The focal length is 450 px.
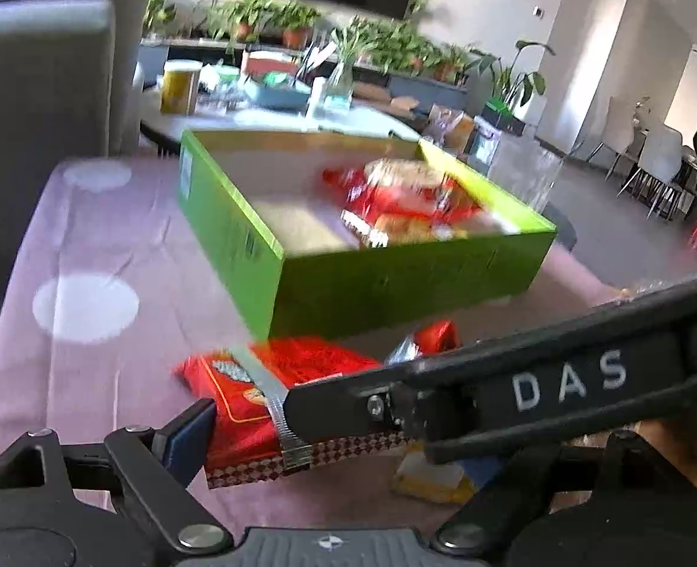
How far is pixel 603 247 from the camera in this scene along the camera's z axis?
248.6 centimetres

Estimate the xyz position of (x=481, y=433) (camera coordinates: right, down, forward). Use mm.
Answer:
(26, 29, 81)

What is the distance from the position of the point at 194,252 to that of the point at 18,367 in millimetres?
163

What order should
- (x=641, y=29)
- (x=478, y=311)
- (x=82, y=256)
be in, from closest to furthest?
1. (x=82, y=256)
2. (x=478, y=311)
3. (x=641, y=29)

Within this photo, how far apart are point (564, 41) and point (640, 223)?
5.887 feet

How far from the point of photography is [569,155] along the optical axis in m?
4.167

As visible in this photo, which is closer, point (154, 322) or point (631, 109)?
point (154, 322)

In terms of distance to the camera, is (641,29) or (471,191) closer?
(471,191)

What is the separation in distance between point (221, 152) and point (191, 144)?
0.050m

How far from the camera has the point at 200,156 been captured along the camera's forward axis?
31.8 centimetres

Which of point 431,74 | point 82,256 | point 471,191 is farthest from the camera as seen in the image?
point 431,74

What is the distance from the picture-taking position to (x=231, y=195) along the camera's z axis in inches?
10.79

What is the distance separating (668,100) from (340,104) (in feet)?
17.352

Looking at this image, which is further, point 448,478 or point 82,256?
point 82,256

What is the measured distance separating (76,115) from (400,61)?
8.318 ft

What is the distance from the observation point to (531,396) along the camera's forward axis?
0.076 m

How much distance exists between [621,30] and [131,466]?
4.986 metres

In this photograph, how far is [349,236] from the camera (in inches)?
13.82

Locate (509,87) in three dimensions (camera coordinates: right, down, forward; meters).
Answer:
(1.215, -1.476, 2.991)

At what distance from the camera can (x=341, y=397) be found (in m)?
0.112

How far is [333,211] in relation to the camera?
43.8cm

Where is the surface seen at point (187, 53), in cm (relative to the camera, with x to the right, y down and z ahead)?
(-84.7, -124.8, 206.9)

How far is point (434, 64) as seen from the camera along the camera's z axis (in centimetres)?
267.6
